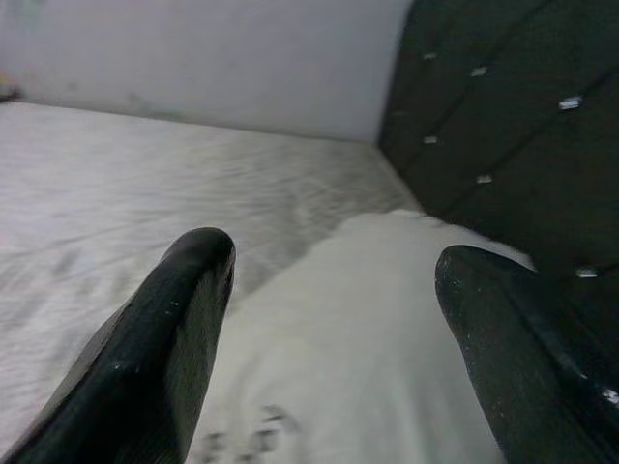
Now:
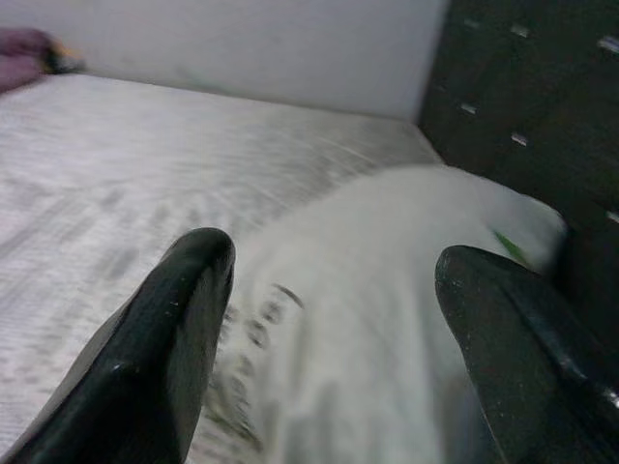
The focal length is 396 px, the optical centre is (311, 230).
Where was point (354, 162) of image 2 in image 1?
[321, 197]
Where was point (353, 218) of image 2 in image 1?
[338, 304]
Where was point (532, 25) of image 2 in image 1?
[491, 67]
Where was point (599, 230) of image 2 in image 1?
[570, 283]
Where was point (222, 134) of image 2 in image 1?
[182, 171]
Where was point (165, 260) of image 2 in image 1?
on the gripper
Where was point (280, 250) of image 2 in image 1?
[265, 356]
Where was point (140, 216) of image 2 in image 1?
[99, 284]
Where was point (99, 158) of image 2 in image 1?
[46, 210]
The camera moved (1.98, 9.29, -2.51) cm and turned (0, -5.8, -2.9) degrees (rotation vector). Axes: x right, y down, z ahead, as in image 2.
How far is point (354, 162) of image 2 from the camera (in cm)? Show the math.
Same point in image 1: (321, 197)
Lens distortion: small
Without the rotation = (321, 197) rotated by (0, 5.8, 2.9) degrees = (363, 198)
Parallax in y = 198 - 162 = 36 px
Pixels from centre = 198 - 230 = -32 px
Depth = (focal length * move down - pixels from centre * move ahead) / parallax = (396 * 9.29 - (-32) * (-2.51)) / 36 = (3678.84 - 80.32) / 36 = 3598.52 / 36 = 100.0 cm
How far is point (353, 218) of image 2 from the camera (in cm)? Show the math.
Same point in image 1: (338, 304)
Lens distortion: small
Without the rotation = (338, 304) rotated by (0, 5.8, 2.9) degrees = (375, 307)
Parallax in y = 307 - 218 = 89 px
Pixels from centre = 307 - 230 = 77 px
Depth = (focal length * move down - pixels from centre * move ahead) / parallax = (396 * 9.29 - 77 * (-2.51)) / 89 = (3678.84 - (-193.27)) / 89 = 3872.11 / 89 = 43.5 cm
